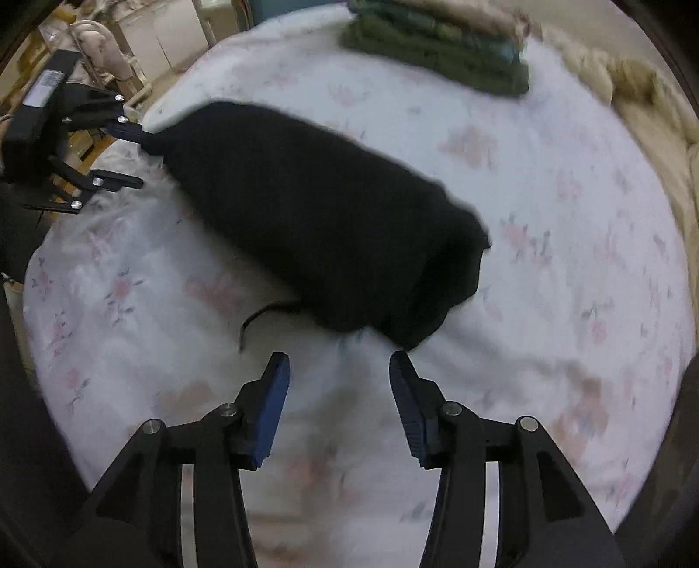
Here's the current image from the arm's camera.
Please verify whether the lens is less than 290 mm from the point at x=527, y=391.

Yep

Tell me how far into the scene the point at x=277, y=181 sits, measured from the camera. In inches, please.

Estimated at 5.3 in.

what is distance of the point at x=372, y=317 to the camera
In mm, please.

The point at x=372, y=317 sits about 131 mm away.

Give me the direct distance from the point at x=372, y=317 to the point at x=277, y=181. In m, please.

0.088 m

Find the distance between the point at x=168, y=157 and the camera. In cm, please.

Around 16.2 cm.

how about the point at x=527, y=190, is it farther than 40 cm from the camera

Nope

